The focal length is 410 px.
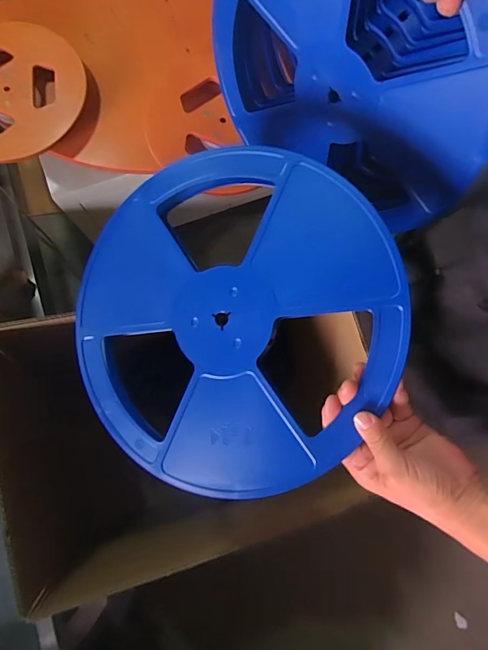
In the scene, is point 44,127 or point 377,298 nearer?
point 377,298

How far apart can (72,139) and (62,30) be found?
0.21 meters

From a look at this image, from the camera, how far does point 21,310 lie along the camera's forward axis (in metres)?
1.04

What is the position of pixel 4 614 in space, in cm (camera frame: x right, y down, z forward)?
(-38.6, 46.6, 66.6)

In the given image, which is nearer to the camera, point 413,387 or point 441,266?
point 441,266

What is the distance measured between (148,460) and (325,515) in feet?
1.04

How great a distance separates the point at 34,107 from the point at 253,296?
1.985 feet

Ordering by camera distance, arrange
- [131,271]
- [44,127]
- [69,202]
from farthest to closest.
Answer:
[69,202] > [44,127] > [131,271]

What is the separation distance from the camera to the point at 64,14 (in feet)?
2.48

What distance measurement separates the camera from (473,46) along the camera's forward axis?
0.31 meters

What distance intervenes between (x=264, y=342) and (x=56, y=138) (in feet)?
1.87

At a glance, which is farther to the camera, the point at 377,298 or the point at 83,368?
the point at 83,368

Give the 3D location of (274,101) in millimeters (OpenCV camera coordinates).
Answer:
(38, -277, 513)

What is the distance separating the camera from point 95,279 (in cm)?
43.0

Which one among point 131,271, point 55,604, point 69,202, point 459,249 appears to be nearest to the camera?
point 459,249

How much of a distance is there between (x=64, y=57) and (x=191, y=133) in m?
0.26

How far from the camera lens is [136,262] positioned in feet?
1.38

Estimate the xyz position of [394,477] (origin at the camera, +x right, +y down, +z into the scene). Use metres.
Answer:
(0.118, 0.119, 0.323)

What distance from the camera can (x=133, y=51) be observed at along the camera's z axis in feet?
2.49

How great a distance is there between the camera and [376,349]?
0.35 meters

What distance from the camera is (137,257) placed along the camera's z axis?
0.42 metres

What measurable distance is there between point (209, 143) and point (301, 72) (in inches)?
12.28

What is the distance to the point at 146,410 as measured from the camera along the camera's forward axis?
583 mm
